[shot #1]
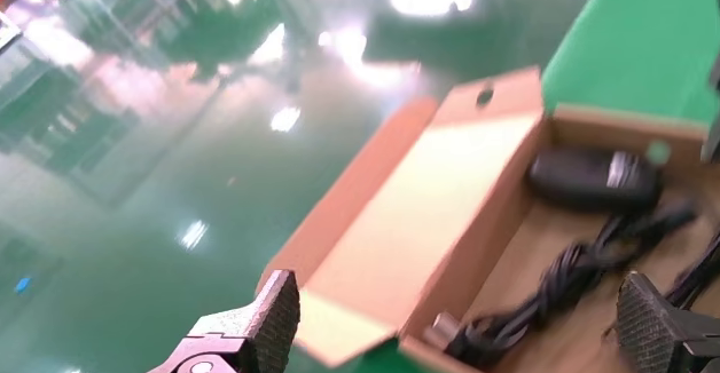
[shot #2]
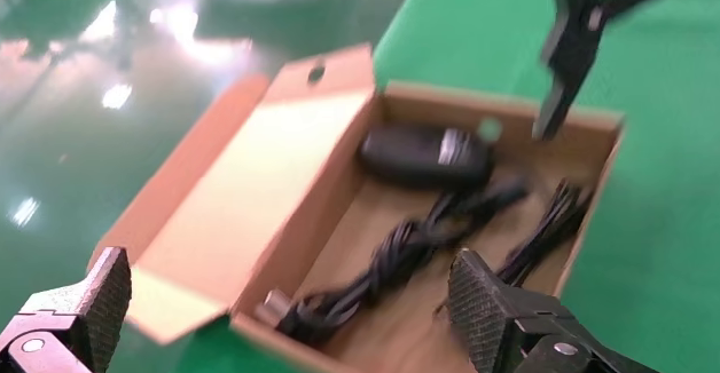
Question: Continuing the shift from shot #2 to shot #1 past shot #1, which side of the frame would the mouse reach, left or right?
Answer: right

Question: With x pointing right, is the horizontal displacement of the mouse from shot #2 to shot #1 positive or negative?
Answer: positive

